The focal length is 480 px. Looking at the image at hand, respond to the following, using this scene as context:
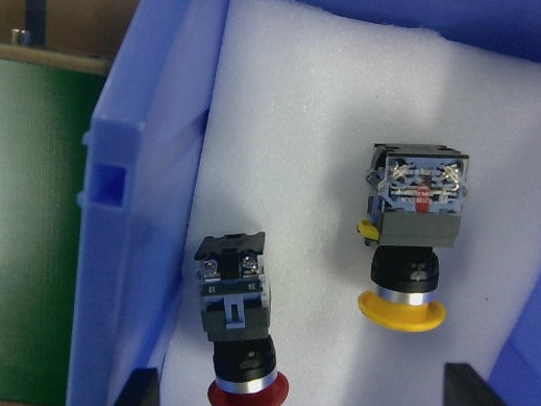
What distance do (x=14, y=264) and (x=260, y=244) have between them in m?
0.10

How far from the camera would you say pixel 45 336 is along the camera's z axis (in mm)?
206

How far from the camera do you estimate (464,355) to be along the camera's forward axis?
0.845 feet

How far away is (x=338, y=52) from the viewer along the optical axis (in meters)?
0.21

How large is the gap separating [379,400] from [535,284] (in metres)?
0.10

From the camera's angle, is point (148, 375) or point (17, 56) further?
point (17, 56)

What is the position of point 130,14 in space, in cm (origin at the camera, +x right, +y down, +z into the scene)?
(-6.7, -9.1, 23.3)

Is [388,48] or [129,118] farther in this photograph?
[388,48]

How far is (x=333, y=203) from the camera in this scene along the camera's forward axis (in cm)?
23.2

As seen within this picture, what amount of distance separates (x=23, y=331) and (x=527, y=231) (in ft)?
0.77

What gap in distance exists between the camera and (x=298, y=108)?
0.716ft

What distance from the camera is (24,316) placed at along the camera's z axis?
8.01 inches

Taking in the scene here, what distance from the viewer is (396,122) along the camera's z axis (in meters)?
0.22

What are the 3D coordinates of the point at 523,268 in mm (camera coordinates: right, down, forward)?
(125, 32, 241)

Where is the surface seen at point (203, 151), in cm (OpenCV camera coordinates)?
(-3.1, -2.4, 22.4)

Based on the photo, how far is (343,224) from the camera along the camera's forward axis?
236 millimetres

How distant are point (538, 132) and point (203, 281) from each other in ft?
0.54

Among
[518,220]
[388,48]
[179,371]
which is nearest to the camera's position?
[388,48]

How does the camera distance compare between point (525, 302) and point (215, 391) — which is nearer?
point (215, 391)

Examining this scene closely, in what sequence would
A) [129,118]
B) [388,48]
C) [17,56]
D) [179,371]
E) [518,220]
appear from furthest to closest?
[179,371] → [518,220] → [388,48] → [17,56] → [129,118]

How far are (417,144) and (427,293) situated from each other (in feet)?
0.22

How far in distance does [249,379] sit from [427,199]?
10.9 cm

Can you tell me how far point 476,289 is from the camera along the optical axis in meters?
0.24
